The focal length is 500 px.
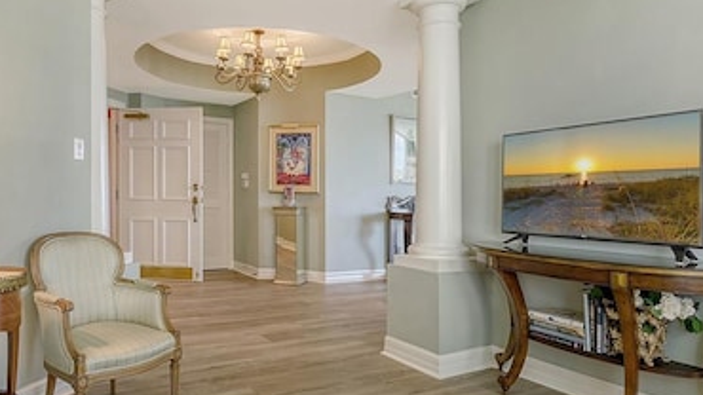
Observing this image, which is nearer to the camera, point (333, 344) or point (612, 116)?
point (612, 116)

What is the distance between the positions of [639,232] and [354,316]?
260 cm

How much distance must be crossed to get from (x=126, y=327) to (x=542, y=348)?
91.4 inches

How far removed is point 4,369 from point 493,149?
9.72ft

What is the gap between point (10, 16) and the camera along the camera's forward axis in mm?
2222

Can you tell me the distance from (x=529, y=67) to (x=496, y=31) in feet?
1.18

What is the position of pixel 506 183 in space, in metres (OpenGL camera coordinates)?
(0.90, 0.09, -3.08)

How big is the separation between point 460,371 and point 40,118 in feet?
9.15

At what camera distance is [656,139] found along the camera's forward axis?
2.41 m

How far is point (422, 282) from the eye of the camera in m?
3.26

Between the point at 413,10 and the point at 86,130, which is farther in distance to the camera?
the point at 413,10

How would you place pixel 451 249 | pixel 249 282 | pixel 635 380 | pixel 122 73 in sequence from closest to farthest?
pixel 635 380 < pixel 451 249 < pixel 122 73 < pixel 249 282

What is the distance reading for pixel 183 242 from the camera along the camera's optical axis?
5.82 meters

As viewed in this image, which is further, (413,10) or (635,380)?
(413,10)

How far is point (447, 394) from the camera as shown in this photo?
9.35 ft

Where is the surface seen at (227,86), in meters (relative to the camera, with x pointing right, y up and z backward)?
(-1.53, 1.35, -5.94)

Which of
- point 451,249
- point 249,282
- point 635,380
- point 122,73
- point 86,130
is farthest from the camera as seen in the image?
point 249,282

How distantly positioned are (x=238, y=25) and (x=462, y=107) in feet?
5.89

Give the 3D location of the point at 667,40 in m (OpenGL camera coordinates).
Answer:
(1.47, 0.74, -2.51)

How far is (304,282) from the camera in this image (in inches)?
244

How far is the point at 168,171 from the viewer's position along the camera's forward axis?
5775 mm

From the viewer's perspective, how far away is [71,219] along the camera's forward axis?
2.65 m

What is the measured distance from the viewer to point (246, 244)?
6.68m
